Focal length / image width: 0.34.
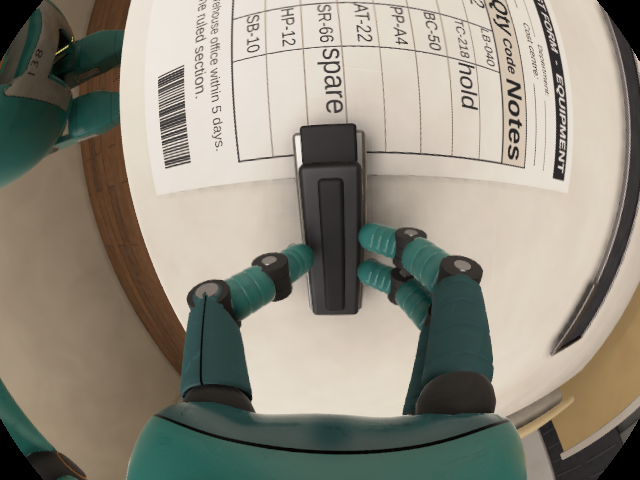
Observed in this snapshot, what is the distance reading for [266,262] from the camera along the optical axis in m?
0.10

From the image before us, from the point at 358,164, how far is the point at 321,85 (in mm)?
62

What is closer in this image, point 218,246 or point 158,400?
point 218,246

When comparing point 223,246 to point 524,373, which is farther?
point 524,373

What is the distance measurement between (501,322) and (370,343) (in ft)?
0.56

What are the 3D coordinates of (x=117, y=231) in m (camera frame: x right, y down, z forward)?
(-1.374, -0.058, 1.052)

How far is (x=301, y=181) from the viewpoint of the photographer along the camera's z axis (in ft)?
0.37

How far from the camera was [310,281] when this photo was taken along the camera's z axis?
140mm

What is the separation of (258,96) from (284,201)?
0.248 feet

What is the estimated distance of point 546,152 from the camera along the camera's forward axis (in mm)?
110

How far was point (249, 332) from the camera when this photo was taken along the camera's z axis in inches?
8.41

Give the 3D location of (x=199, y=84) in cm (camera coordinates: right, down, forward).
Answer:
(-8.7, -11.2, 11.4)

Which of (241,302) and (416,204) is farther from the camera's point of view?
(416,204)

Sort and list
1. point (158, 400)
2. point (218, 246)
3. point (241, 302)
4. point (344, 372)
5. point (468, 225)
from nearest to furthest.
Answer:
point (241, 302)
point (468, 225)
point (218, 246)
point (344, 372)
point (158, 400)

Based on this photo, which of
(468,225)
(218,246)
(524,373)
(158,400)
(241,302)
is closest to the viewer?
(241,302)

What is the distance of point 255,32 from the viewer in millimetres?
98

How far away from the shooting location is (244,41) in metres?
0.10

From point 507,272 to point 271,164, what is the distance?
0.24 m

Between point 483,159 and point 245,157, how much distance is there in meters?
0.17

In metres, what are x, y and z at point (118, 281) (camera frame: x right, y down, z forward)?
(-1.647, 0.339, 1.249)

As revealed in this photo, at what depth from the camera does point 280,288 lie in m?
0.10

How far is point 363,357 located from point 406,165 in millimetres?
201

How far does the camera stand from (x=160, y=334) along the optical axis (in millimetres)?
1472
